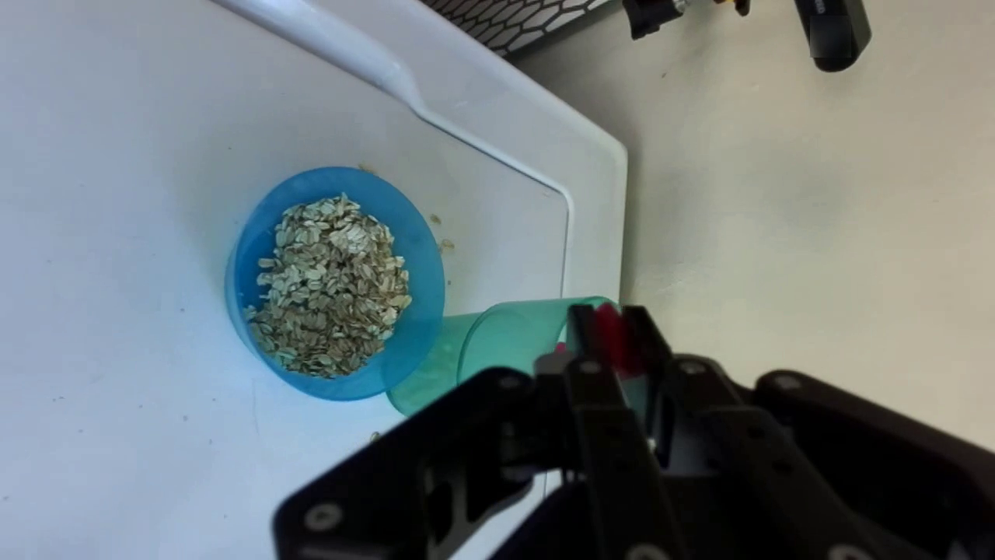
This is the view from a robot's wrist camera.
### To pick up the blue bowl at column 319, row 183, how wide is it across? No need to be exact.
My estimate is 12 centimeters.

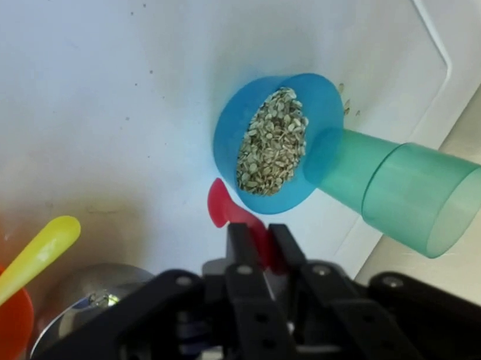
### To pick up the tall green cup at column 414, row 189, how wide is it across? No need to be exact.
My estimate is 8 centimeters.

